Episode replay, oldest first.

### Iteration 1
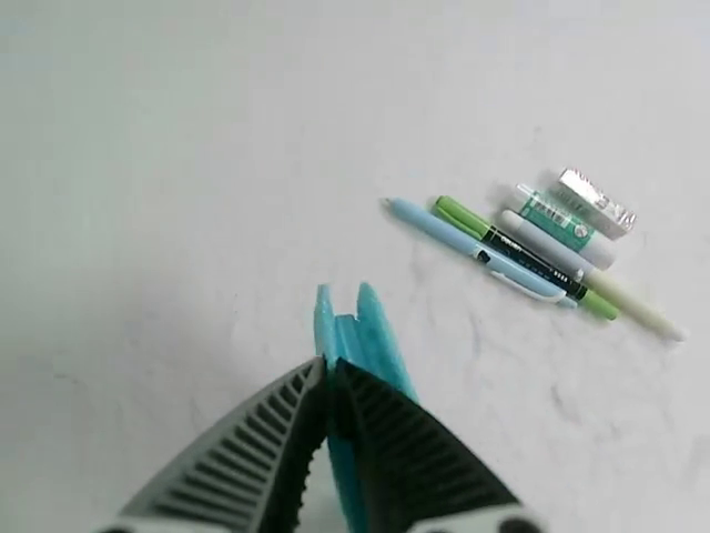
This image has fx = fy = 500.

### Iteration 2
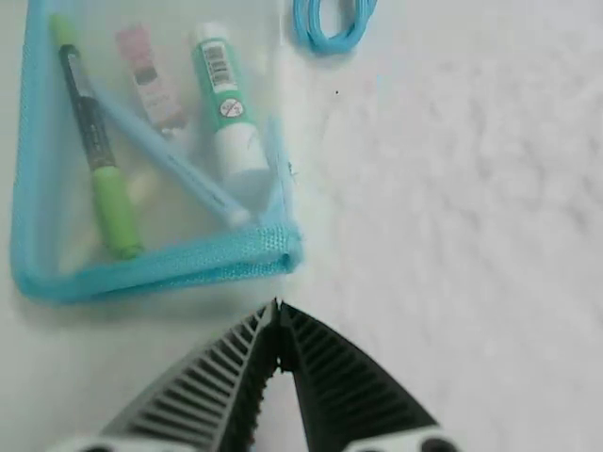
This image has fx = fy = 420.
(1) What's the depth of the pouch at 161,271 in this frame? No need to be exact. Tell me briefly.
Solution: It's roughly 0.17 m from the lens.
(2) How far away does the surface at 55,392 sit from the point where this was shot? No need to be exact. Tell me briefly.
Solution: Somewhere near 0.17 m.
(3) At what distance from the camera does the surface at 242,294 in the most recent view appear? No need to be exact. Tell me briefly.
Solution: 0.18 m.
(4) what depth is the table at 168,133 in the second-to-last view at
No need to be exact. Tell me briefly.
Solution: The table at 168,133 in the second-to-last view sits about 0.36 m away.
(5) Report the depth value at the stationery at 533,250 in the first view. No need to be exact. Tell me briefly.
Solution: Estimated at 0.35 m.
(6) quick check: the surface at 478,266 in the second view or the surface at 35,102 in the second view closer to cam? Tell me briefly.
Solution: The surface at 478,266 in the second view, it seems.
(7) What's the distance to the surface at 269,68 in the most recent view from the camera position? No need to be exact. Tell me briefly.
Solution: Close to 0.23 m.
